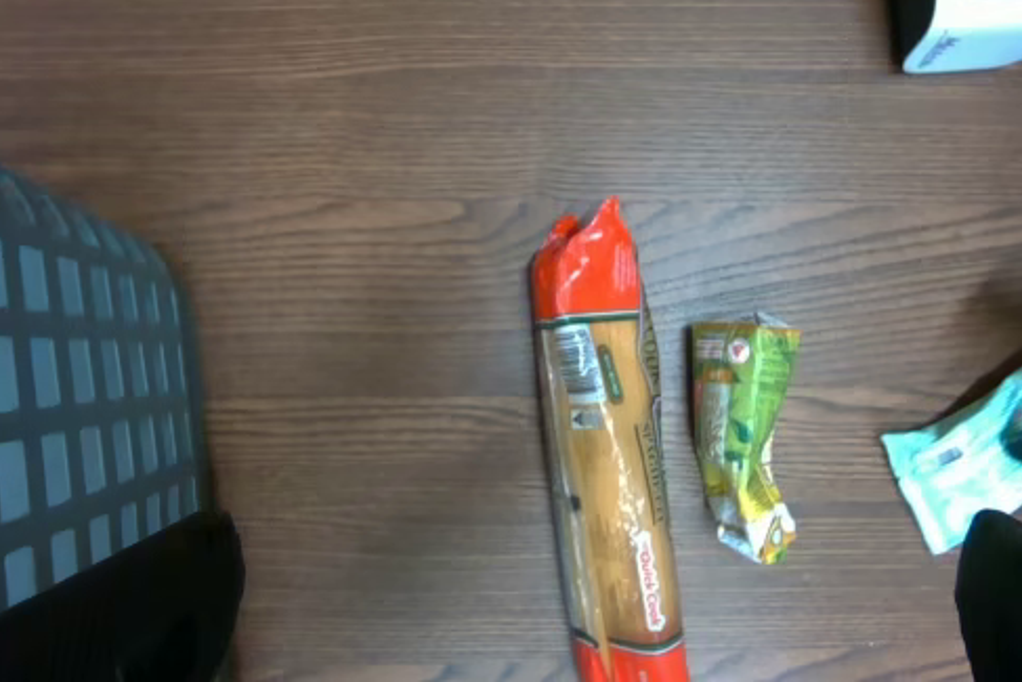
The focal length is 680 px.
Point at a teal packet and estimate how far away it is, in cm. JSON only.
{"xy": [955, 471], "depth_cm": 42.1}
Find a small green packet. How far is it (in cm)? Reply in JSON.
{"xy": [746, 349], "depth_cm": 37.8}
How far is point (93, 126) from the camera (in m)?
0.419
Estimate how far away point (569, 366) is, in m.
0.376
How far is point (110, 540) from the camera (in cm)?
27.3
